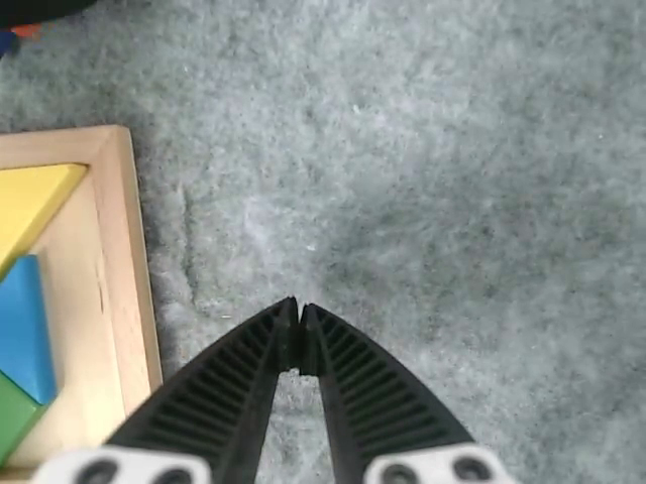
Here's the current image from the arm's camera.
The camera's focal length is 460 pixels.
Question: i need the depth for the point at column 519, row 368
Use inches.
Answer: 5.8 inches

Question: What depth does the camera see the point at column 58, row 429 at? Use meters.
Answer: 0.158 meters

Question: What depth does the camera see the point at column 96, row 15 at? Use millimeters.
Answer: 146 millimeters

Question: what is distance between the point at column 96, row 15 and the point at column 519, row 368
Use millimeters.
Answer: 176 millimeters

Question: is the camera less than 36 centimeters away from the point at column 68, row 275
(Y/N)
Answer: Y

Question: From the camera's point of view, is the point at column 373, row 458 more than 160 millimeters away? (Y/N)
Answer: N

